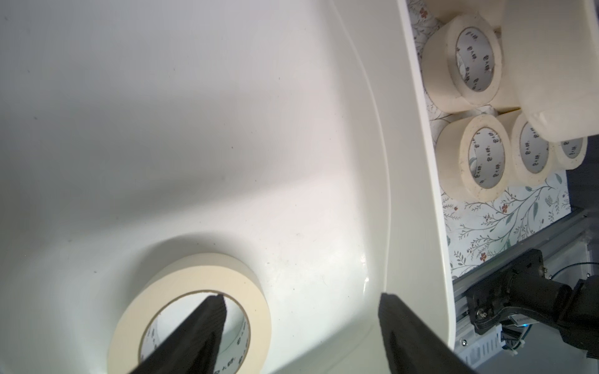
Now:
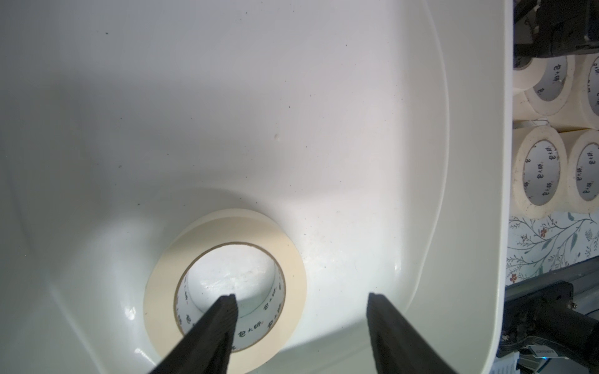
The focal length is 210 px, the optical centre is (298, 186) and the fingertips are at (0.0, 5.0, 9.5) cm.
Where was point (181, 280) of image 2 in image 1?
[145, 333]
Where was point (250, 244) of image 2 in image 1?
[207, 290]
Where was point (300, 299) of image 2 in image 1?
[266, 330]
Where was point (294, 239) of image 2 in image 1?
[258, 270]
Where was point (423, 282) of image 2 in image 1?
[389, 283]
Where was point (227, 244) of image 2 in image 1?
[188, 294]
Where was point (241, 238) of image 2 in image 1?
[198, 287]
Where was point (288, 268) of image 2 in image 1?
[249, 304]
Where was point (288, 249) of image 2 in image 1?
[247, 286]
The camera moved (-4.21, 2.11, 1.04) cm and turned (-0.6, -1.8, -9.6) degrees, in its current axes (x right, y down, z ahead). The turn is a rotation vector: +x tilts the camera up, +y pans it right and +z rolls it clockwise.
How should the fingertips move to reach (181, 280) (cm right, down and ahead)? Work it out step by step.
Same point in image 1: (145, 333)
Lens distortion: small
With the camera's turn undone = (145, 333) rotated by (0.6, 1.8, 9.6) degrees = (135, 300)
Parallax in x = 135 - 181 = -46 px
Pixels from centre = 135 - 298 = -163 px
Depth = (focal length · move right - pixels from centre · move ahead) / parallax = (210 · (-4.21) - (-163) · 1.04) / (-46) = (-884.1 - (-169.52)) / (-46) = -714.58 / (-46) = 15.5 cm
Right of the camera ≈ -8.7 cm
Down from the camera ≈ 6.5 cm
Offset = (right, down, depth) - fingertips = (-8.7, 6.5, 15.5) - (0.0, 5.0, 9.5) = (-8.7, 1.5, 6.0) cm
Between the fingers? no
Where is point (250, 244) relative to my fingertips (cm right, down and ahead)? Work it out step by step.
Same point in image 1: (207, 290)
Lens distortion: small
With the camera's turn undone = (207, 290) rotated by (0.6, 1.8, 9.6) degrees = (200, 270)
Parallax in x = 200 - 250 = -50 px
Pixels from centre = 200 - 298 = -98 px
Depth = (focal length · move right - pixels from centre · move ahead) / parallax = (210 · (-4.21) - (-98) · 1.04) / (-50) = (-884.1 - (-101.92)) / (-50) = -782.18 / (-50) = 15.6 cm
Right of the camera ≈ -3.6 cm
Down from the camera ≈ 4.0 cm
Offset = (right, down, depth) - fingertips = (-3.6, 4.0, 15.6) - (0.0, 5.0, 9.5) = (-3.6, -1.0, 6.1) cm
Between the fingers? no
